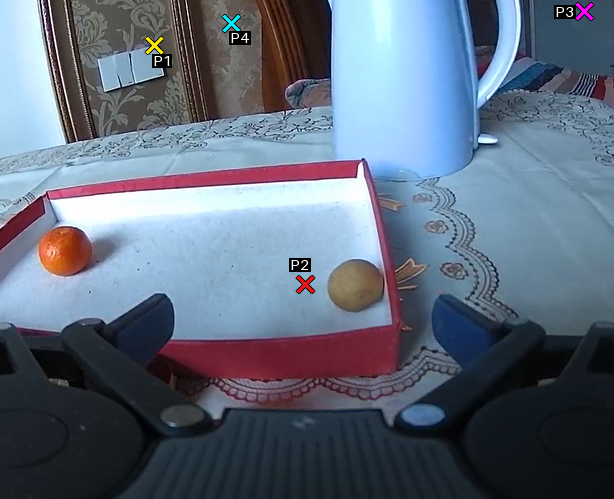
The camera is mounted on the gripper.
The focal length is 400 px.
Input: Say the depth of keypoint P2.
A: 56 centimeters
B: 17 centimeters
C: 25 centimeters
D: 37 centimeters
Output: C: 25 centimeters
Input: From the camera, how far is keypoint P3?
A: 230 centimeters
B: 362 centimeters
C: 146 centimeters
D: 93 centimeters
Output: A: 230 centimeters
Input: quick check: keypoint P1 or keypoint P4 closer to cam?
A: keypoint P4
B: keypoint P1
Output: B: keypoint P1
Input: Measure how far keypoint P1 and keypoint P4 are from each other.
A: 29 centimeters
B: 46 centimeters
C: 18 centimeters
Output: A: 29 centimeters
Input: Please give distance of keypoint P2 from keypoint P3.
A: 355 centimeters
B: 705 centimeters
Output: A: 355 centimeters
